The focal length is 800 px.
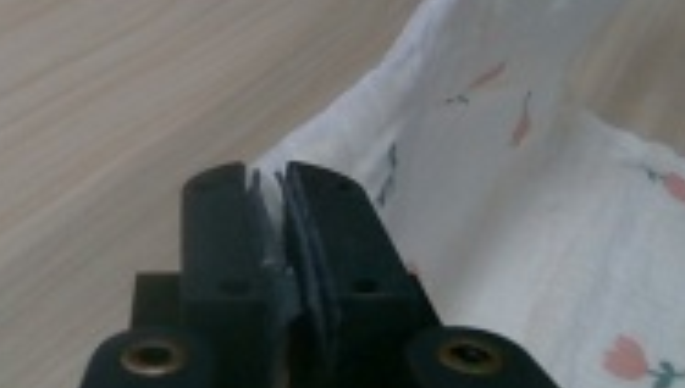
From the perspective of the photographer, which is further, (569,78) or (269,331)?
(569,78)

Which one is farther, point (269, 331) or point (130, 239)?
point (130, 239)

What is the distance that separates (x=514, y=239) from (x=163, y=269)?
12.8 cm

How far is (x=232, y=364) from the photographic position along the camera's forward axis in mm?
77

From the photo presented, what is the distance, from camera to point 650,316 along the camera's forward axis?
297 millimetres

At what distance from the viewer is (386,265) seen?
85 millimetres

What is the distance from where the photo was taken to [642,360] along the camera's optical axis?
0.28 metres

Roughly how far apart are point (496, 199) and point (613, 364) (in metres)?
0.07

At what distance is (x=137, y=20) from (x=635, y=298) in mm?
228

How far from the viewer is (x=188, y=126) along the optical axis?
307 millimetres

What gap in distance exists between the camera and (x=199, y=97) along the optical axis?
32.0 centimetres

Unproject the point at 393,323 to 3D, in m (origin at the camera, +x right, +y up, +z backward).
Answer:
(0.005, -0.013, -0.079)

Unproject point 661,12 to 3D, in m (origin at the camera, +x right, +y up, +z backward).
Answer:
(0.165, 0.096, -0.456)

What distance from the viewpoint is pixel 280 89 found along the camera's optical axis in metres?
0.34

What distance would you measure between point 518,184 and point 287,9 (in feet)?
0.45

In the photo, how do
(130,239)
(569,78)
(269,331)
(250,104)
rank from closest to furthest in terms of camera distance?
(269,331), (130,239), (250,104), (569,78)

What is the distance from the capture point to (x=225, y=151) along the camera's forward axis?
11.89 inches

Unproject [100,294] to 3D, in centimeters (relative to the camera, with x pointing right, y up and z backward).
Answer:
(-7.6, -3.2, -24.3)

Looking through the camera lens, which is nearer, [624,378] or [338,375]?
[338,375]

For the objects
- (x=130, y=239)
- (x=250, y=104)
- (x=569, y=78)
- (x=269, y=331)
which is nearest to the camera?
(x=269, y=331)

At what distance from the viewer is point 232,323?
0.08m

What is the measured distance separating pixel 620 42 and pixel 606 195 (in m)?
0.12

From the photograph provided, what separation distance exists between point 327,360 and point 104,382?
0.077 feet
